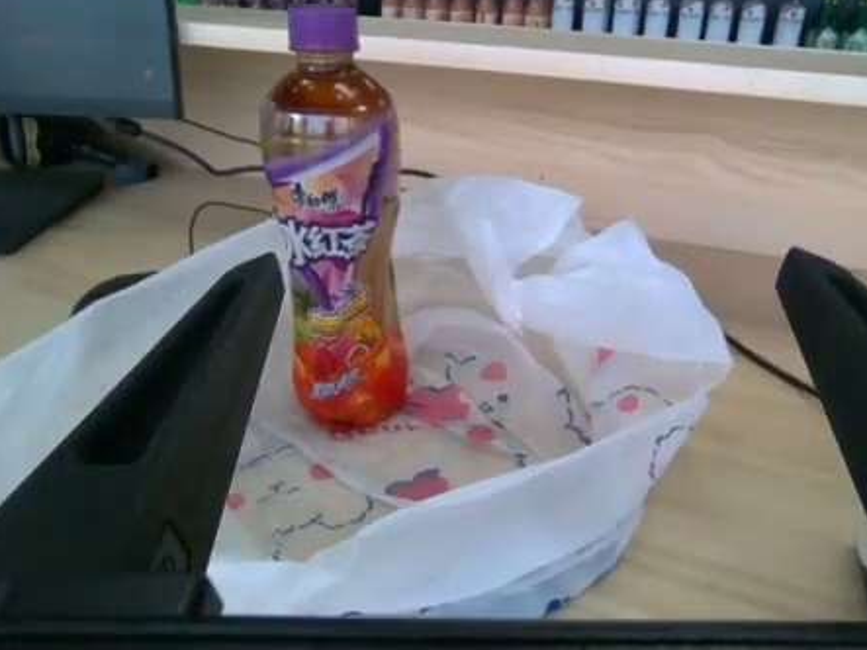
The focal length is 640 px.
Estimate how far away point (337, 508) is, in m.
0.319
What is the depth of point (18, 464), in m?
0.244
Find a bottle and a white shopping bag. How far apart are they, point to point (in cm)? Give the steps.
Bottle: at (327, 112), depth ~ 27.2 cm
White shopping bag: at (455, 511), depth ~ 23.9 cm
Offset across the image ~ 17.0 cm
Depth offset = 27.2 - 23.9 = 3.3 cm
Distance = sqrt(offset across the image**2 + depth offset**2) = sqrt(17.0**2 + 3.3**2) = 17.3 cm
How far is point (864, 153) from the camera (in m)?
0.530
